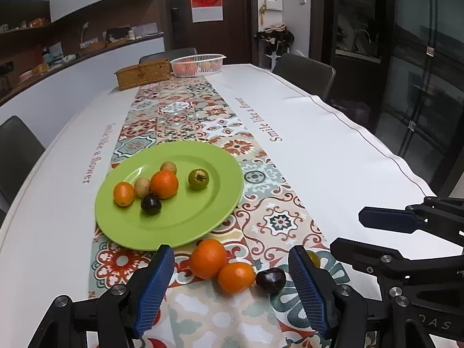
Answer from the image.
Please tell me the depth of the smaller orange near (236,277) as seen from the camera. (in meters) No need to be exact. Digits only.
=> 0.18
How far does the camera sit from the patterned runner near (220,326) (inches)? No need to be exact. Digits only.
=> 7
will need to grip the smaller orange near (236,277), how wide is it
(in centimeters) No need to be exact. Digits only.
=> 4
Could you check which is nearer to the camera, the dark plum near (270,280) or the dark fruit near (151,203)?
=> dark plum
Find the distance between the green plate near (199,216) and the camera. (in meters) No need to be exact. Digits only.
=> 0.25
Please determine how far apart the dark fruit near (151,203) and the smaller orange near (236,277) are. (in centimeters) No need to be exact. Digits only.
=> 14
